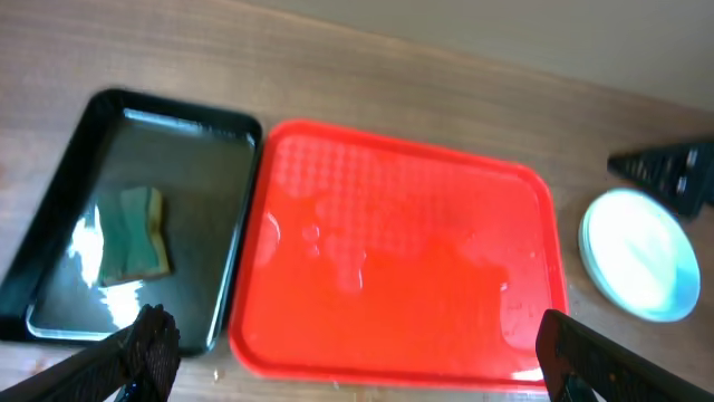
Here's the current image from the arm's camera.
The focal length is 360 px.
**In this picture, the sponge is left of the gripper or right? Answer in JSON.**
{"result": "left"}

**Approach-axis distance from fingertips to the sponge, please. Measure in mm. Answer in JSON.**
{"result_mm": 219}

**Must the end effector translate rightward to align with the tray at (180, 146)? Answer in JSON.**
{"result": false}

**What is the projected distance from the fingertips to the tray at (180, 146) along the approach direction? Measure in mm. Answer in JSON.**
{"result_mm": 340}

